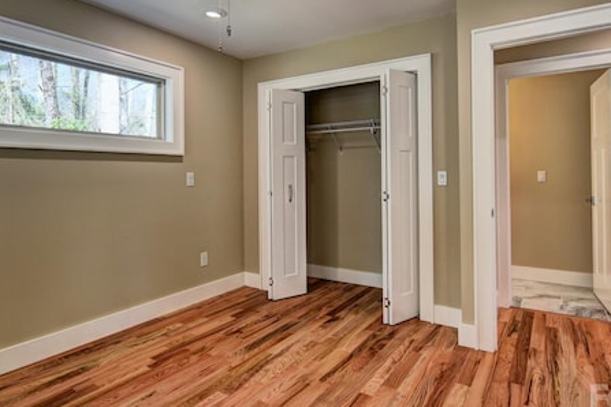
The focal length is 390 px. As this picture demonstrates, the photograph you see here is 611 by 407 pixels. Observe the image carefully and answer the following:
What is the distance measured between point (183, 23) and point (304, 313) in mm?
2694

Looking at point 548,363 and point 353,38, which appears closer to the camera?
point 548,363

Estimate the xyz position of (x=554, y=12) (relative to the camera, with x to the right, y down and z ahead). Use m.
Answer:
(1.56, -1.20, 2.39)

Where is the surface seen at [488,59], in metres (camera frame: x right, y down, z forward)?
(1.25, -0.99, 2.61)

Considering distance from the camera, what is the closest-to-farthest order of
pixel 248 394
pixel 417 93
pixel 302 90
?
pixel 248 394 < pixel 417 93 < pixel 302 90

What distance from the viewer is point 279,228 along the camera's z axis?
3.83 m

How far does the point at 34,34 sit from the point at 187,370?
7.93 ft

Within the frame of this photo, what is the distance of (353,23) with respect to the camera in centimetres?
322

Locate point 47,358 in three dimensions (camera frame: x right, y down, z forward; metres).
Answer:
(-1.74, 1.03, 2.64)

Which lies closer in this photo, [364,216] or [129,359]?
[129,359]

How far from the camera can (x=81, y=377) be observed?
242 cm

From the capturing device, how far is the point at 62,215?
2684 millimetres

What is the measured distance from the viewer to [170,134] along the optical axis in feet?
11.3

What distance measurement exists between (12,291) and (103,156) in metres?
1.08

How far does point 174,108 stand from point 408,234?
91.8 inches

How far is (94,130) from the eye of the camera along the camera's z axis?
2949 mm

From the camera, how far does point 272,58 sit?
3981 millimetres

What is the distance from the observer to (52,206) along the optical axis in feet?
8.62

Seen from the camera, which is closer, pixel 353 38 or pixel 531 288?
pixel 353 38

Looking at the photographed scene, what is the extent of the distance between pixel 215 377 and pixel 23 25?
101 inches

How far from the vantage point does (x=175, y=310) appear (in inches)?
138

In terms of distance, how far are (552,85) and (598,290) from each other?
6.90ft

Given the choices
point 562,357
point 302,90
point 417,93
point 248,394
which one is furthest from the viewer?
point 302,90
